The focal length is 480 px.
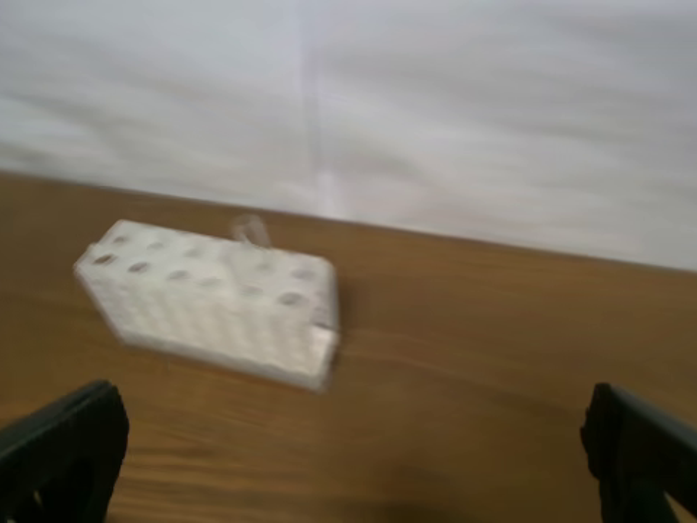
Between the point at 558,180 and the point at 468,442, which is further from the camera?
the point at 558,180

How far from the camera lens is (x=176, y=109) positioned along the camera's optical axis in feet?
1.535

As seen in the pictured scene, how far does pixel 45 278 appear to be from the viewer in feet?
1.540

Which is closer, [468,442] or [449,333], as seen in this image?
[468,442]

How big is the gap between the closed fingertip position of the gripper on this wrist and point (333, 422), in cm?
26.9

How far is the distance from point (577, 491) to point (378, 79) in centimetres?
34.2

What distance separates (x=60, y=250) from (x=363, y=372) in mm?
349

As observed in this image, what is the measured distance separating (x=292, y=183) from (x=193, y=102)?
121 mm

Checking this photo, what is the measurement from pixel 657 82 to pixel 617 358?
8.44 inches

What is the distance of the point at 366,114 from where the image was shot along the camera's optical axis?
1.387 feet

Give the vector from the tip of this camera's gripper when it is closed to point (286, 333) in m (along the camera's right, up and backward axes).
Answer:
(-0.044, -0.019, -0.234)

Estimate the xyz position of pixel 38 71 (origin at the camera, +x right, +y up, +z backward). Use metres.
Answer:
(-0.310, 0.190, -0.477)

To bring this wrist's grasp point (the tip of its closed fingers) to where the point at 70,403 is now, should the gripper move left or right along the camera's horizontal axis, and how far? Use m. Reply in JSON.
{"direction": "left", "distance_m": 0.053}

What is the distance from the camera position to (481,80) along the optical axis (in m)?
0.377

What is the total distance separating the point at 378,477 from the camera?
0.323 meters

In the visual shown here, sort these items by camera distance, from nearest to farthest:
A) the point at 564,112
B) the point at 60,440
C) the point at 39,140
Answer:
the point at 60,440 → the point at 564,112 → the point at 39,140

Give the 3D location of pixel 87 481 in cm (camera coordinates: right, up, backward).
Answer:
(-4.8, -4.1, -8.8)

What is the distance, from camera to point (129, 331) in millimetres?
395

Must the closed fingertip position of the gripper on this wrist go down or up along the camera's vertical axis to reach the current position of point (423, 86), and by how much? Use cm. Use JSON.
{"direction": "up", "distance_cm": 17.6}

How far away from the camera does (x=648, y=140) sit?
14.83 inches

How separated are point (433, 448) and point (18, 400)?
325 millimetres

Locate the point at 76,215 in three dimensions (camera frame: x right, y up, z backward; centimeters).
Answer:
(-30.7, 5.2, -53.8)

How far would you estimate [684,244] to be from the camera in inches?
17.08

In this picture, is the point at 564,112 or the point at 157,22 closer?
the point at 564,112

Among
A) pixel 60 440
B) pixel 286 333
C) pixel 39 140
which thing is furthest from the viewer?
pixel 39 140

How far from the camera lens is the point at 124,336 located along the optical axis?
40.3 cm

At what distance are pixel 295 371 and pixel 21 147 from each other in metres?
0.456
